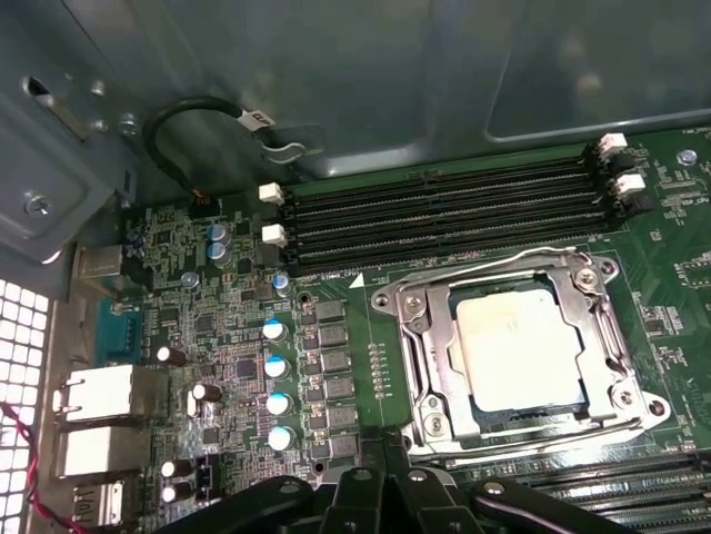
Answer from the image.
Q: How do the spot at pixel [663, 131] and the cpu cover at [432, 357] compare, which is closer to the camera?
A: the cpu cover at [432, 357]
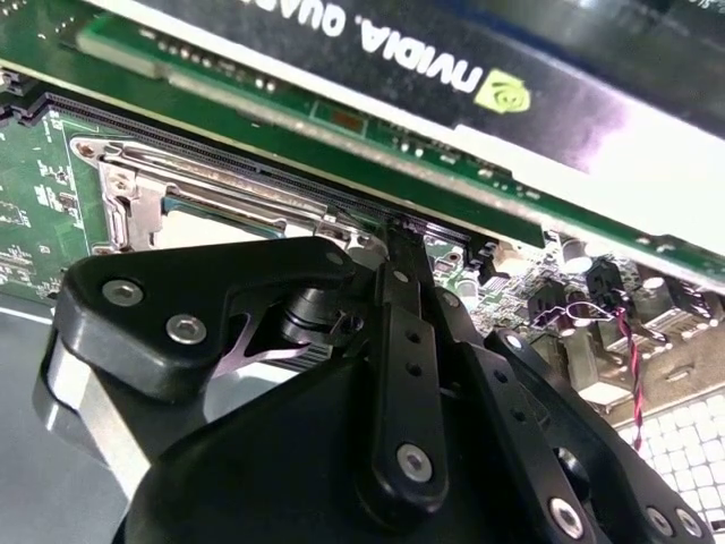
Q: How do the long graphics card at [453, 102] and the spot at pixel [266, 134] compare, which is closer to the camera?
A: the long graphics card at [453, 102]
